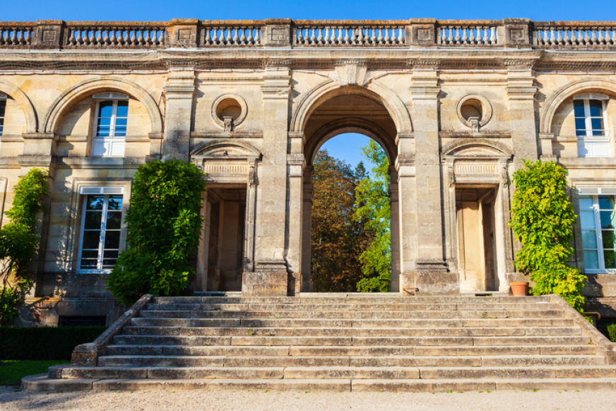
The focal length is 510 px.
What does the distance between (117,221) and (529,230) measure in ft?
35.3

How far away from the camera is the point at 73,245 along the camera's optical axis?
14.0 metres

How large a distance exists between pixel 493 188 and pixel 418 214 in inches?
106

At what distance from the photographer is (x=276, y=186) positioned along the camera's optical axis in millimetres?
13280

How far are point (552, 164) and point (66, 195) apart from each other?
1272 centimetres

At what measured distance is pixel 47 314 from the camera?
13.4 meters

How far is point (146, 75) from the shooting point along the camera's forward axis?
14.7 m

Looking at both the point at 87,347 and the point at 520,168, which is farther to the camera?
the point at 520,168

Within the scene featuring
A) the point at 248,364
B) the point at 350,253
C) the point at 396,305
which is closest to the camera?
the point at 248,364

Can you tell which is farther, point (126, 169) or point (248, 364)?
point (126, 169)

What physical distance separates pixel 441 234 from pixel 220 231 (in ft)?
24.6

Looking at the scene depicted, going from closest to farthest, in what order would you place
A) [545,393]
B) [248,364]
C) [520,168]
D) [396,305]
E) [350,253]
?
[545,393]
[248,364]
[396,305]
[520,168]
[350,253]

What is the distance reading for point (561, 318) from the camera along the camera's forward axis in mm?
9674

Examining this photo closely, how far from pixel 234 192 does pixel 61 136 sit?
5.03 metres

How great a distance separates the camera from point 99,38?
14951mm

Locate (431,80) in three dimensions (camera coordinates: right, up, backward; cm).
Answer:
(336, 342, -1361)

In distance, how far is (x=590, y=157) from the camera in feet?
43.4

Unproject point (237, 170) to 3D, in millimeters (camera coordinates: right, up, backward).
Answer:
(-1832, 926, -13642)

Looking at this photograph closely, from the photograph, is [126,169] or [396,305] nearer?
[396,305]

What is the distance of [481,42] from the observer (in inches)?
544

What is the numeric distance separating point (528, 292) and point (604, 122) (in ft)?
18.4

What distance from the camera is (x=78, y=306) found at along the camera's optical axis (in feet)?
43.7

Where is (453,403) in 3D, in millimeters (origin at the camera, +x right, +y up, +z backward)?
(1871, -2550, -6418)
